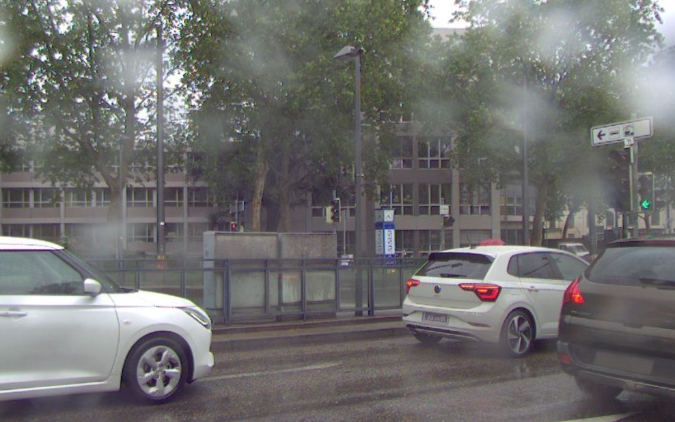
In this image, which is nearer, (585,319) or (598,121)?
(585,319)

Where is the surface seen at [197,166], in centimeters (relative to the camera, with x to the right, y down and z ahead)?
(-1160, -350, 5460)

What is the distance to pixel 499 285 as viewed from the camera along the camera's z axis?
9143 millimetres

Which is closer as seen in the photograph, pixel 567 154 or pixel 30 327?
pixel 30 327

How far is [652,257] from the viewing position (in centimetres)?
588

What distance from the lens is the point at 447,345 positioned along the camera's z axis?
9314 mm

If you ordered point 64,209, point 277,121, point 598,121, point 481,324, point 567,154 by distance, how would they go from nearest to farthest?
1. point 481,324
2. point 598,121
3. point 277,121
4. point 567,154
5. point 64,209

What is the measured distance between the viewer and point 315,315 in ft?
35.4

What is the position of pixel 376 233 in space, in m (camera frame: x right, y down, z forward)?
(2.12, 1.27, 38.85)

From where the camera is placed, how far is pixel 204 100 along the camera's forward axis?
4540 cm

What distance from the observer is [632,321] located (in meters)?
5.89

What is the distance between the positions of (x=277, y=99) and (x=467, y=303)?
25048 millimetres

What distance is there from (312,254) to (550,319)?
5360mm

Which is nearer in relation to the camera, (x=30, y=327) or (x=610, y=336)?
(x=30, y=327)

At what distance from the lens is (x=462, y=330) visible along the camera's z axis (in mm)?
9080

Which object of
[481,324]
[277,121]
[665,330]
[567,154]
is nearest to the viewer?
[665,330]

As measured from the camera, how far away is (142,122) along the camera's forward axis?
3746cm

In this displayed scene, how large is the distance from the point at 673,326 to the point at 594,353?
2.12 ft

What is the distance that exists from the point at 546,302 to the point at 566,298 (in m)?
0.19

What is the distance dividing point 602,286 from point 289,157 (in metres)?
48.2

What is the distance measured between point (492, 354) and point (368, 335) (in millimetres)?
1662

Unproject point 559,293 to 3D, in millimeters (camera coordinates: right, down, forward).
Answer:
(1967, 726, 6402)

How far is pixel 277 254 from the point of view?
34.5 ft
